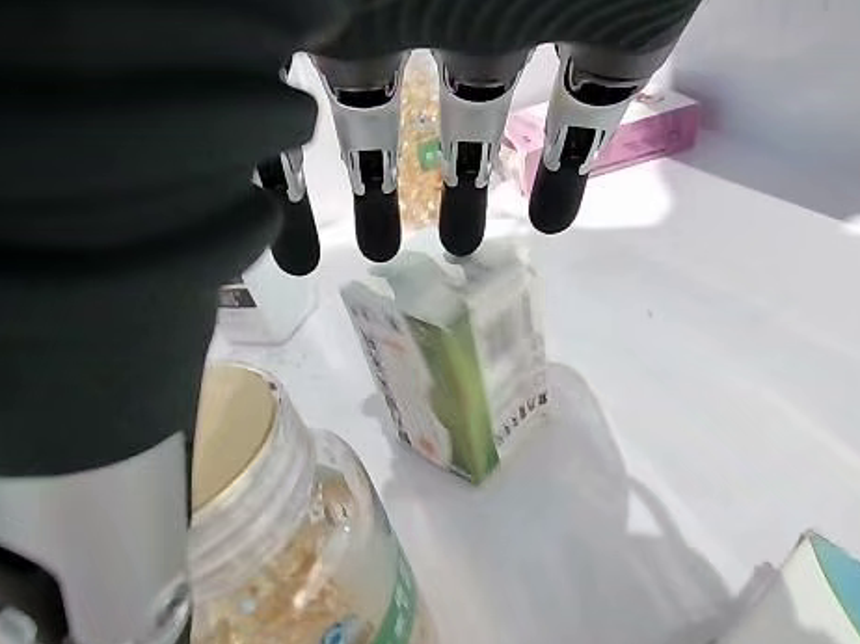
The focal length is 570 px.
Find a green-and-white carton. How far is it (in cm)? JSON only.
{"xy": [451, 339], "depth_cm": 15.4}
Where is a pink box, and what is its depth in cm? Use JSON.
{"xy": [658, 127], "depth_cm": 33.9}
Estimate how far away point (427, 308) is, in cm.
15.7
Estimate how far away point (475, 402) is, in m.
0.17
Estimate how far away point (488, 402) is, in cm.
17.5
